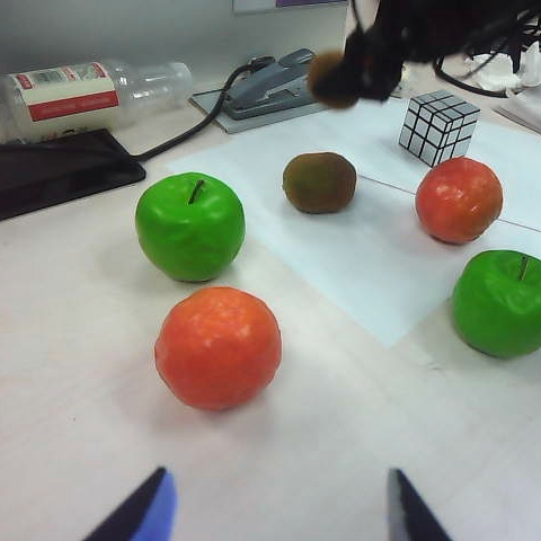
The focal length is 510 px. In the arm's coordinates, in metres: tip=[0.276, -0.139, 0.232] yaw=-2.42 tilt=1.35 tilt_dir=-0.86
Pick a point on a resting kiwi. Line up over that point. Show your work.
Resting kiwi: at (319, 183)
Going straight down, the gripper lands: below the picture
Error right in the picture ~ 0.006 m
Error up in the picture ~ 0.355 m
Picture right, in the arm's axes = (cos(yaw), sin(yaw)) = (cos(-2.42), sin(-2.42)) = (-0.751, -0.661)
Picture up, in the arm's axes = (-sin(yaw), cos(yaw)) = (0.661, -0.751)
Move = error right * picture right + error up * picture up = 0.006 * (-0.751, -0.661) + 0.355 * (0.661, -0.751) = (0.230, -0.271) m
Target = tip + move = (0.276, -0.139) + (0.230, -0.271) = (0.506, -0.410) m
Distance to move = sqrt(0.230**2 + (-0.271)**2) = 0.355 m
Lined up before the move (within 0.02 m)? 0.355 >= 0.02, so no
